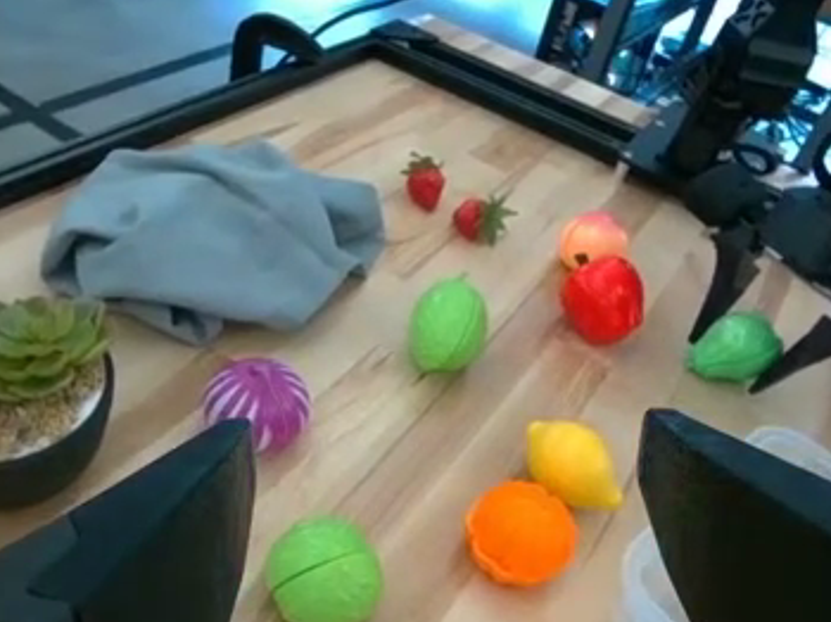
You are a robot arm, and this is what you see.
If a robot cleared objects in order of distance from the camera, nearest first, would the green lime-like fruit at x=321, y=563 be cleared before the red apple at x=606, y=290?
1) yes 2) no
1
A hand reaching in from which edge of the photo is less likely to knock the red apple, right or left?
1) left 2) right
1
An instruction says 'move ___ from the green lime-like fruit at x=321, y=563 to reach the orange toy at x=521, y=528' in the camera's view. Which word would make it wrong, right or left?
1) left 2) right
1
If the arm picks up objects in order from the right of the image to the left, which does it grab first, the purple striped toy at x=257, y=390 or the red apple?
1) the purple striped toy 2) the red apple
2
Turn the image upside down: which of the red apple or the purple striped toy at x=257, y=390 would now appear lower?
1) the purple striped toy 2) the red apple
2
If this photo were flipped horizontally, left to right, would the orange toy at x=521, y=528 be on the right or left side of the green lime-like fruit at x=321, y=563?
1) left 2) right
1
